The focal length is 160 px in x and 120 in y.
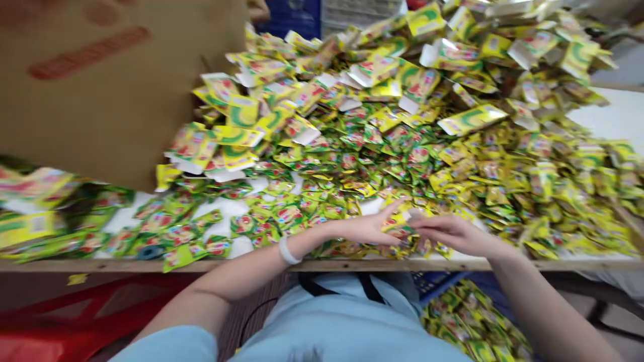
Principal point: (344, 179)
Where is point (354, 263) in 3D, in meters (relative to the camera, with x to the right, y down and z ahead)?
(0.019, 0.209, 0.301)

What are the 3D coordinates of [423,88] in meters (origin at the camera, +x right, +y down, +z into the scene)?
(0.174, -0.264, 0.352)

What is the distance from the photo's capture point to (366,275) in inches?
13.08

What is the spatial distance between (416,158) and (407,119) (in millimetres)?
119

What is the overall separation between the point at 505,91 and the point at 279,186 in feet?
1.952

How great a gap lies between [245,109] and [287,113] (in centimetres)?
9.6

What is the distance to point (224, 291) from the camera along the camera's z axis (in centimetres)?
21.6

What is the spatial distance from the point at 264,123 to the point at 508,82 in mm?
552

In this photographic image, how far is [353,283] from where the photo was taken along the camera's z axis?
31.8cm

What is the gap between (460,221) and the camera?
0.224 meters

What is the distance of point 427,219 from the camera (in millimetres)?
243

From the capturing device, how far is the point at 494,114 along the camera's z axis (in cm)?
34.1

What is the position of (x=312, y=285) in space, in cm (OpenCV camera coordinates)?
(-6.4, 28.3, 32.1)

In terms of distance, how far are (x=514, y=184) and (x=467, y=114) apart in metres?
0.245

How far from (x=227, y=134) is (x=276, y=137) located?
0.095 metres

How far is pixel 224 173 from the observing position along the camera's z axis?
33.2 centimetres

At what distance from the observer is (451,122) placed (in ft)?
1.181

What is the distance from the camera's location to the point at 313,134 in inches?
13.76
